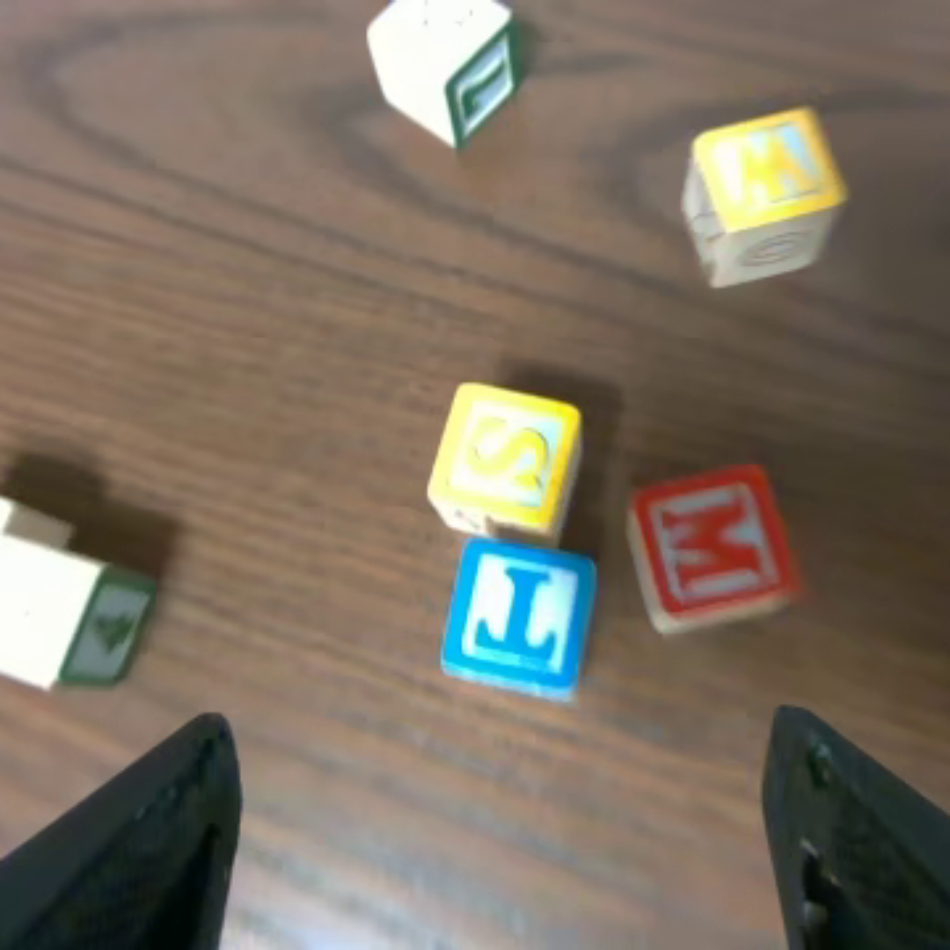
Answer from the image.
Q: Which way should the end effector shift to line up with the whitish block seen at column 51, row 621, left or right?
A: left
Q: In the gripper's own coordinates, how far up or down is the small pale cube seen at column 455, row 101 from its approach axis, in cm? Roughly is fine. Number only. Count down as positive.
A: -7
Q: Figure out the distance from the fingertips to the blue-lettered block seen at column 521, row 616. Report lengths in cm. Roughly is fine. Number only.
A: 9
Q: which way to nudge the arm for the small pale cube seen at column 455, row 101, left or right
A: left
Q: Question for the scene: gripper goes 40cm ahead in its facing direction — is the small pale cube seen at column 455, row 101 still beyond it?
A: no
